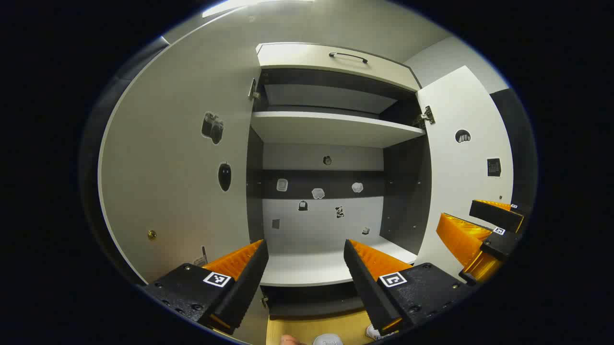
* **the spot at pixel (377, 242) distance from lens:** 504 millimeters
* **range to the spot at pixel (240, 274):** 78 millimeters
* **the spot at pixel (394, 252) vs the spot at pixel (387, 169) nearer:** The spot at pixel (394, 252)
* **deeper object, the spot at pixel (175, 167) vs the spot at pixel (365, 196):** The spot at pixel (365, 196)
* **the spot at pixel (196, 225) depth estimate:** 118 millimeters
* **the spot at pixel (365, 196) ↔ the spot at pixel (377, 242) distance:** 221 millimeters
